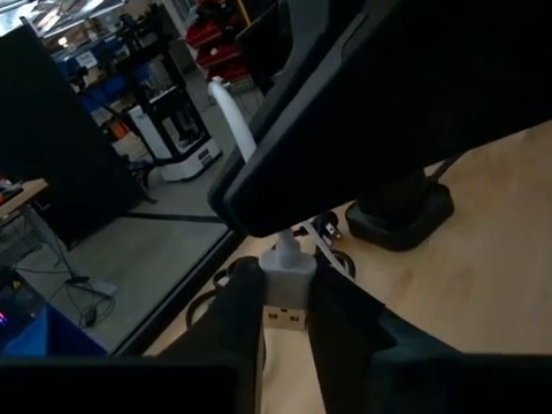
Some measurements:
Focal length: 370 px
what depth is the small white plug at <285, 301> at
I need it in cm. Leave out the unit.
10.5
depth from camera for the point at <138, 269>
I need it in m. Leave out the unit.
2.268
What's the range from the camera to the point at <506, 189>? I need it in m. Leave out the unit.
0.349
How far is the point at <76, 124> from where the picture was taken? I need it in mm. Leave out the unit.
2778
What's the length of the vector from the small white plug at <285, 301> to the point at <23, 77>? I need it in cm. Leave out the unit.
313.7
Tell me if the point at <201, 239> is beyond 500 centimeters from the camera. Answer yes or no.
No.
